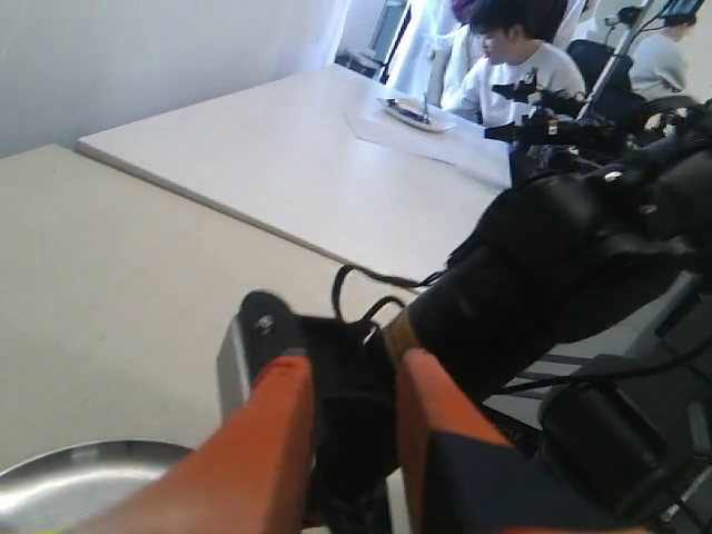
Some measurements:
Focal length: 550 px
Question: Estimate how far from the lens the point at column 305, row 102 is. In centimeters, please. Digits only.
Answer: 153.1

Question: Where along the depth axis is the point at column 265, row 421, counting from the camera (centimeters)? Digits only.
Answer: 8.5

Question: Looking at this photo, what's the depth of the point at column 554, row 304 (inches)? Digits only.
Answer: 9.7

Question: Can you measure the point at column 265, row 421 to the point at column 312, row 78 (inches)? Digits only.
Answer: 72.9

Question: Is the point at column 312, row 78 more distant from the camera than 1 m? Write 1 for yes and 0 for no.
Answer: 1

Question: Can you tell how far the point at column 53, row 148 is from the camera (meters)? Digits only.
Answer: 0.811

